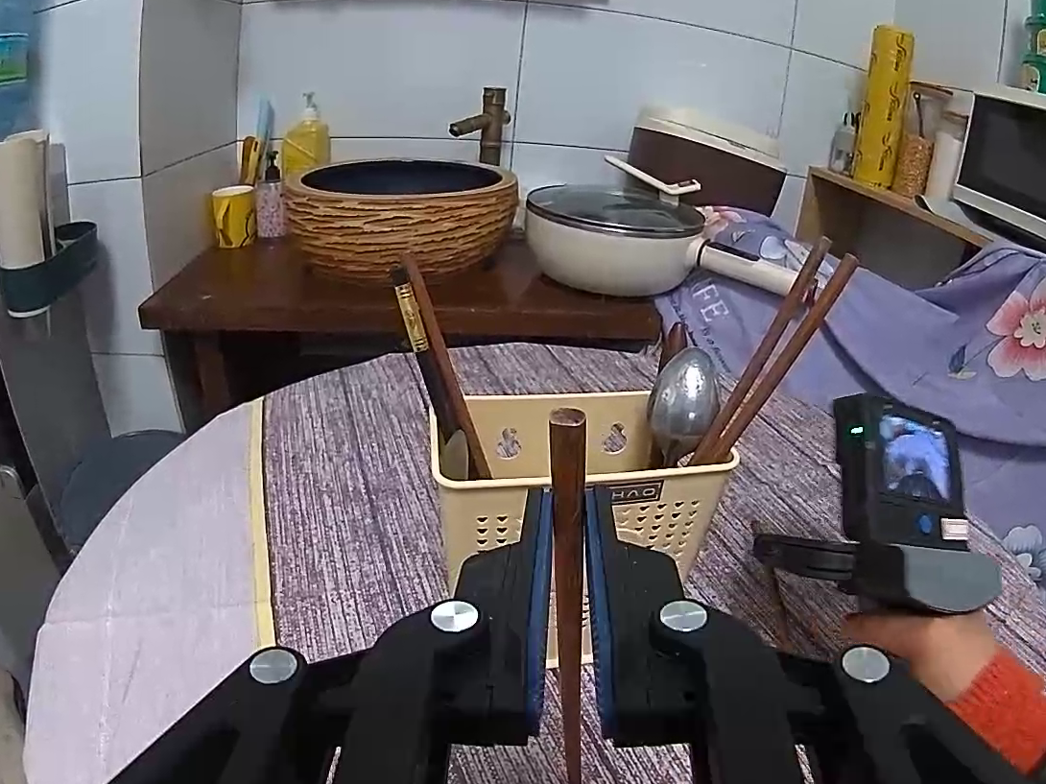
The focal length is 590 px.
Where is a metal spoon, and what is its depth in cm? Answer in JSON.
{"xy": [683, 397], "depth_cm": 29.4}
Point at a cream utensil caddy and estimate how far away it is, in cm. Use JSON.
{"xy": [677, 525], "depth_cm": 28.1}
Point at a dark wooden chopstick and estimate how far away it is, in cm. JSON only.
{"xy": [570, 628], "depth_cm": 13.7}
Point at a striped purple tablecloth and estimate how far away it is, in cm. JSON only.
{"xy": [362, 474], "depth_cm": 45.8}
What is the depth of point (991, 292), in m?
0.72
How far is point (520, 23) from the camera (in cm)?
104.8
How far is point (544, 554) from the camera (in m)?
0.10
